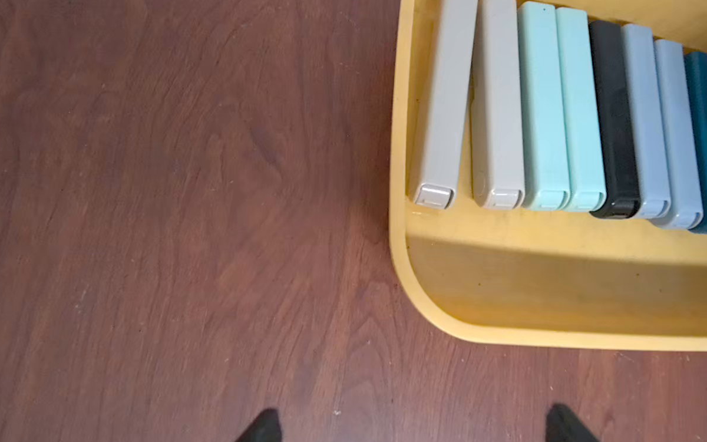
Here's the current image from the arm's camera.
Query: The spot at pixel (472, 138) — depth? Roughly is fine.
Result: around 27 cm
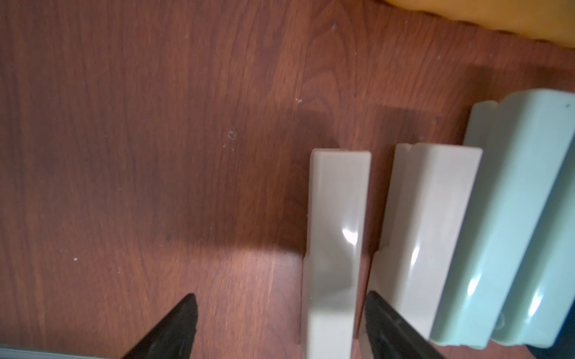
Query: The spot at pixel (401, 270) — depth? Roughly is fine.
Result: around 11 cm
